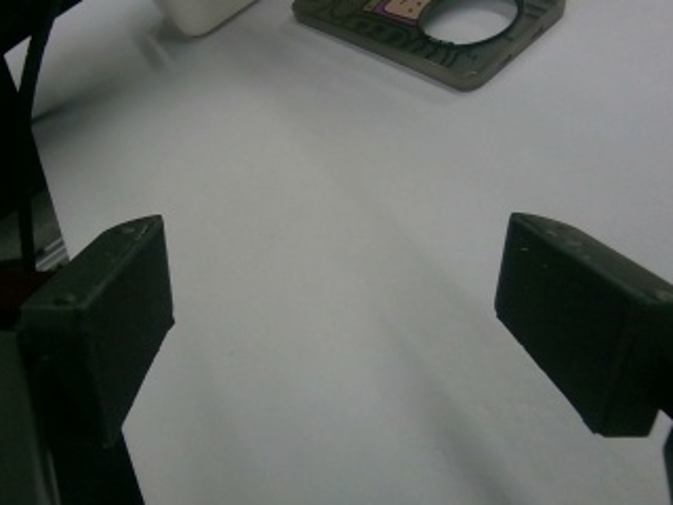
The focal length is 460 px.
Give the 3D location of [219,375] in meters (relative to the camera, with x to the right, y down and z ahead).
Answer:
(-0.050, 0.053, 0.192)

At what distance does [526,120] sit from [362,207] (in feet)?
0.28

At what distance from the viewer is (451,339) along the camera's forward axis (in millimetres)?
175

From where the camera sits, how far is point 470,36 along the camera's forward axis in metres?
0.27

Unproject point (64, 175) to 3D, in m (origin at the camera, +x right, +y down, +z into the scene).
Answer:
(-0.195, -0.055, 0.311)

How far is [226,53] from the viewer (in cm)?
33.6

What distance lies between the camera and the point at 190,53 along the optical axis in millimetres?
352

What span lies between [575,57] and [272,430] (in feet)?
0.74

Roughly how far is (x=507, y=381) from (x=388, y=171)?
0.371 feet

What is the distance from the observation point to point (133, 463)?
181 millimetres

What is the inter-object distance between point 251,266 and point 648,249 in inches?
6.35

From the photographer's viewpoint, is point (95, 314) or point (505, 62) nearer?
point (95, 314)

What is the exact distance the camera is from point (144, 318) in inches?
3.35

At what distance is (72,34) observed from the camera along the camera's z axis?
17.39 inches

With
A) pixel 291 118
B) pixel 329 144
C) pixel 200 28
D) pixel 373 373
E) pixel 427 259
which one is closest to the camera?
pixel 373 373

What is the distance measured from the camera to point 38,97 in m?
0.39

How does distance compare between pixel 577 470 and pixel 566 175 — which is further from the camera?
pixel 566 175

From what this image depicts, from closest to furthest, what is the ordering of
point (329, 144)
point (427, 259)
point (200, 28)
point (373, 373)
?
point (373, 373)
point (427, 259)
point (329, 144)
point (200, 28)

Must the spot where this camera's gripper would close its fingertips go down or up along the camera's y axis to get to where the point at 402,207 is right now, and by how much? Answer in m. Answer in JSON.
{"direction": "up", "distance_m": 0.027}

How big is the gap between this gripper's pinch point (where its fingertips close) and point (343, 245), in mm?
100

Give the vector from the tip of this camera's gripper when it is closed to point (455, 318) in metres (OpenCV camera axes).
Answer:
(0.045, 0.019, 0.066)

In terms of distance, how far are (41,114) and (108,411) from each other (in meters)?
0.40

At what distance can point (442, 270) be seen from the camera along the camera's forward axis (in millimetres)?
191

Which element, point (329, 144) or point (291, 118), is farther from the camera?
point (291, 118)

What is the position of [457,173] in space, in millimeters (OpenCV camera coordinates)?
(55, -37, 216)

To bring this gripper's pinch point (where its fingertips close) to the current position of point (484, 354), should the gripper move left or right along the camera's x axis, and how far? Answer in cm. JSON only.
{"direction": "right", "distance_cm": 5.3}

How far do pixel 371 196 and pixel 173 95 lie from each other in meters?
0.19
